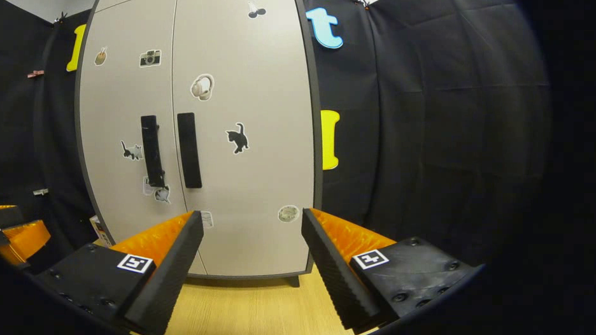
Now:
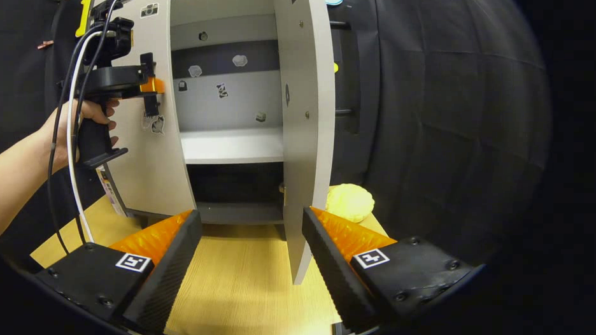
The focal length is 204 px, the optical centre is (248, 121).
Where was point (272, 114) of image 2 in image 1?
hidden
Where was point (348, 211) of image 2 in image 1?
hidden
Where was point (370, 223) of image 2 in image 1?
hidden
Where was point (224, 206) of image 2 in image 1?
hidden
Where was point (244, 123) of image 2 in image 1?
hidden
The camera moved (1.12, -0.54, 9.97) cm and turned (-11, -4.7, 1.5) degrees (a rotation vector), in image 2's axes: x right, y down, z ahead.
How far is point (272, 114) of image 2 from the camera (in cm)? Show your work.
Match in image 1: hidden, so can't triangulate
Depth by eye ≈ 61.4 cm
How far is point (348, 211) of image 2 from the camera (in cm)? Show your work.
Match in image 1: hidden, so can't triangulate
Depth by eye ≈ 44.4 cm
